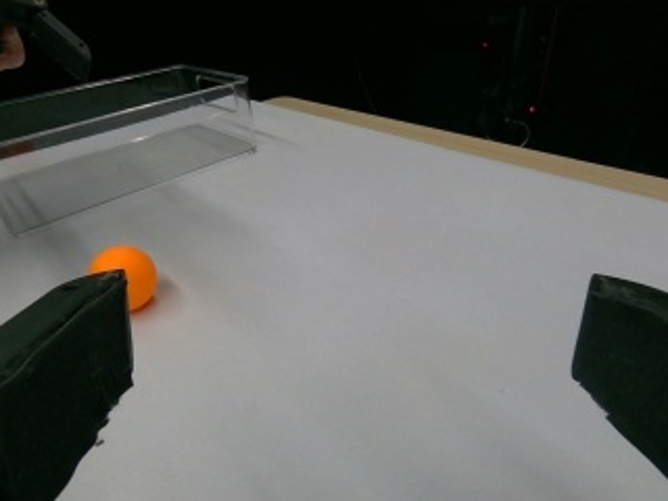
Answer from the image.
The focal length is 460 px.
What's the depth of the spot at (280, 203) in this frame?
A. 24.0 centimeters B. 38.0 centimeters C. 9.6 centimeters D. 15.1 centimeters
B
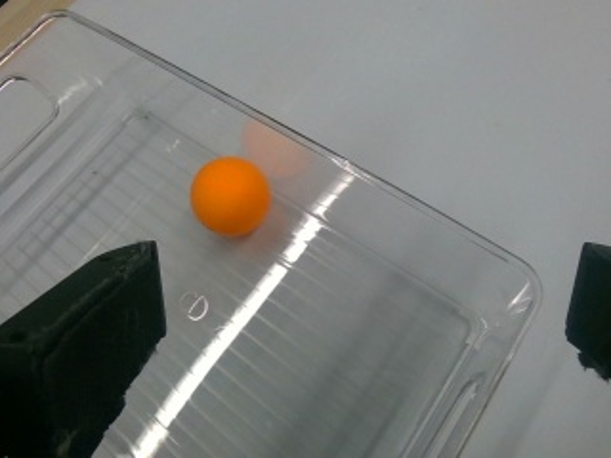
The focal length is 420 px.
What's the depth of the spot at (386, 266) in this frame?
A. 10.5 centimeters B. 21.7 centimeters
B
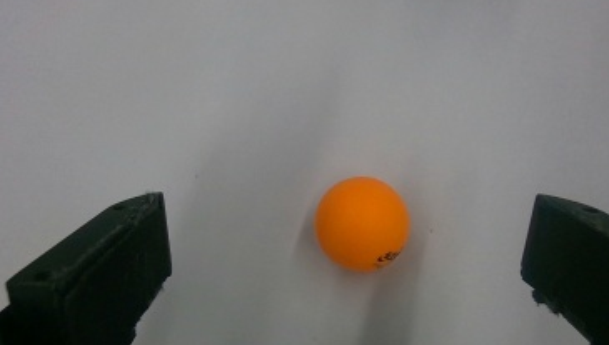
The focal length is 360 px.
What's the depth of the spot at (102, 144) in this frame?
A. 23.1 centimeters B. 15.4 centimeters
A
